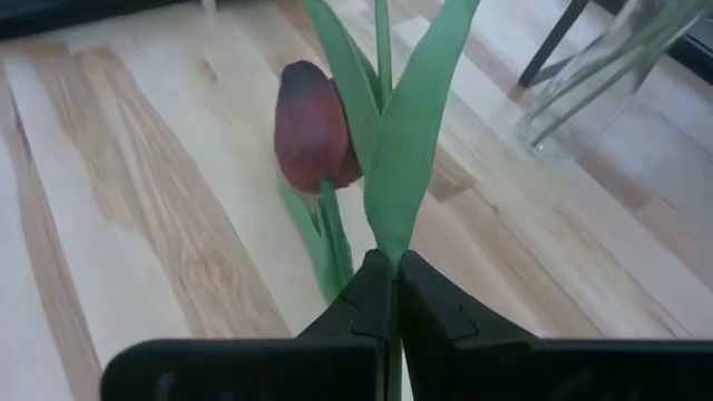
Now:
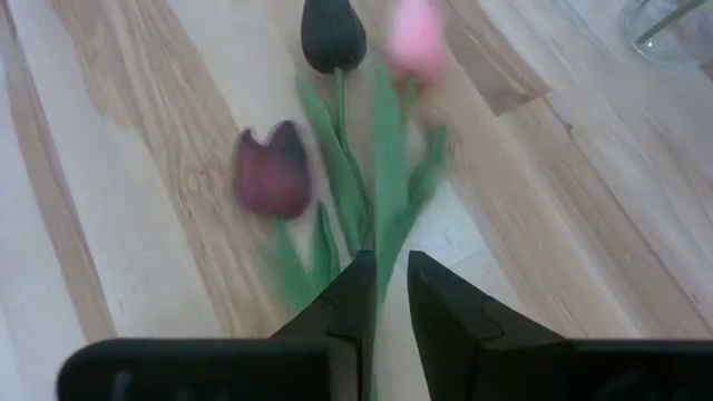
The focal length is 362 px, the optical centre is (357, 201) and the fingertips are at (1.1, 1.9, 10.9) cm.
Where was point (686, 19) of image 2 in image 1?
[561, 129]
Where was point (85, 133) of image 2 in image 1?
[92, 237]
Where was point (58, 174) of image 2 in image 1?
[64, 276]
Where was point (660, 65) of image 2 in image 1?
[549, 161]
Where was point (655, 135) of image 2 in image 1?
[556, 211]
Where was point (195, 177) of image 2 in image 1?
[195, 268]
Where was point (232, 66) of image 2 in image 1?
[224, 175]
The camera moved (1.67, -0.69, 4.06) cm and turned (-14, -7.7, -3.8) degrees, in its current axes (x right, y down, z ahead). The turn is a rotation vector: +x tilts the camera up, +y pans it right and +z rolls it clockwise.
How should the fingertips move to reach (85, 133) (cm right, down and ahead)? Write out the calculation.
Same point in image 1: (92, 237)
Lens distortion: small
With the camera's turn undone = (92, 237) rotated by (14, 7.7, 3.8) degrees = (159, 134)
Shift in x = 159 - 85 = 74 px
Pixels from centre = 159 - 357 = -198 px
Depth = (focal length * move right - pixels from centre * move ahead) / shift = (362 * 1.67 - (-198) * 4.06) / 74 = (604.54 - (-803.88)) / 74 = 1408.42 / 74 = 19.0 cm
Right of the camera: about -14.5 cm
Down from the camera: about -3.7 cm
Offset = (right, down, depth) - fingertips = (-14.5, -3.7, 19.0) - (1.1, 1.9, 10.9) = (-15.6, -5.6, 8.1) cm
Would the fingertips close on that exact spot? no
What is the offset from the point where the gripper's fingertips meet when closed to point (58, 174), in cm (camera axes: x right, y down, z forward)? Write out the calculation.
Same point in image 1: (64, 276)
Lens distortion: small
With the camera's turn undone = (64, 276) rotated by (14, 7.7, 3.8) degrees = (139, 168)
Shift in x = 139 - 58 = 81 px
Pixels from centre = 139 - 357 = -218 px
Depth = (focal length * move right - pixels from centre * move ahead) / shift = (362 * 1.67 - (-218) * 4.06) / 81 = (604.54 - (-885.08)) / 81 = 1489.62 / 81 = 18.4 cm
Right of the camera: about -15.4 cm
Down from the camera: about -1.4 cm
Offset = (right, down, depth) - fingertips = (-15.4, -1.4, 18.4) - (1.1, 1.9, 10.9) = (-16.5, -3.3, 7.5) cm
Would the fingertips close on that exact spot? no
